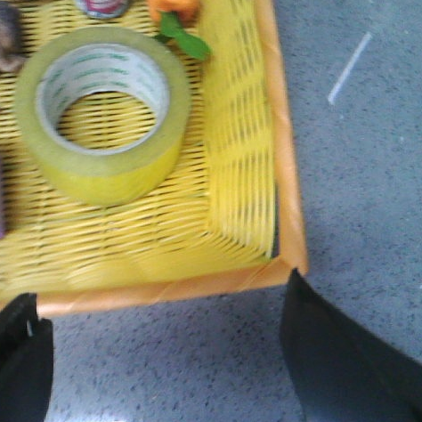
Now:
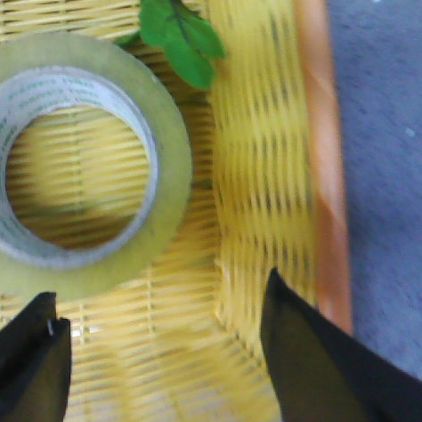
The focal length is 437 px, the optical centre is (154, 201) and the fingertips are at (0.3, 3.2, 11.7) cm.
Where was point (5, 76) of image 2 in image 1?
[73, 47]
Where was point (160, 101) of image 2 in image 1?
[171, 63]
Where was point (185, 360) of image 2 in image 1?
[182, 252]
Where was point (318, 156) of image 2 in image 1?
[272, 89]
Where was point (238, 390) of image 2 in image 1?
[225, 265]
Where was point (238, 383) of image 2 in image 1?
[225, 261]
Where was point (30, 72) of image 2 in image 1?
[89, 46]
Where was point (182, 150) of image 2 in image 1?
[183, 90]
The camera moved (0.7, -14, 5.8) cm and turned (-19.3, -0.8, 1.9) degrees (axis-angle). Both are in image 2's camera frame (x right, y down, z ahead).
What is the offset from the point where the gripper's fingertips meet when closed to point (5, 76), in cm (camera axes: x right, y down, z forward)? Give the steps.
Match in image 1: (73, 47)
Lens distortion: small
Without the rotation = (73, 47) rotated by (19.3, 0.8, -1.9) degrees = (54, -145)
Shift in y = -145 - 76 = -221 px
Pixels from centre = -145 - 201 = -346 px
Depth = (focal length · move down - pixels from centre · move ahead) / shift = (437 · (-14) - (-346) · 5.8) / (-221) = (-6118 - (-2006.8)) / (-221) = -4111.2 / (-221) = 18.6 cm
Right of the camera = (x - centre x) · depth / focal length = (5 - 154) · 18.6 / 437 = -6.3 cm
Down from the camera = (y - centre y) · depth / focal length = (76 - 201) · 18.6 / 437 = -5.3 cm
Offset = (right, down, depth) - fingertips = (-6.3, -5.3, 18.6) - (0.3, 3.2, 11.7) = (-6.6, -8.5, 6.9) cm
Between the fingers? no
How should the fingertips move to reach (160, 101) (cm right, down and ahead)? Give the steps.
Match in image 1: (171, 63)
Lens distortion: small
Without the rotation = (171, 63) rotated by (19.3, 0.8, -1.9) degrees = (173, -127)
Shift in y = -127 - 101 = -228 px
Pixels from centre = -127 - 201 = -328 px
Depth = (focal length · move down - pixels from centre · move ahead) / shift = (437 · (-14) - (-328) · 5.8) / (-228) = (-6118 - (-1902.4)) / (-228) = -4215.6 / (-228) = 18.5 cm
Right of the camera = (x - centre x) · depth / focal length = (160 - 154) · 18.5 / 437 = 0.3 cm
Down from the camera = (y - centre y) · depth / focal length = (101 - 201) · 18.5 / 437 = -4.2 cm
Offset = (right, down, depth) - fingertips = (0.3, -4.2, 18.5) - (0.3, 3.2, 11.7) = (0.0, -7.4, 6.8) cm
Between the fingers? no
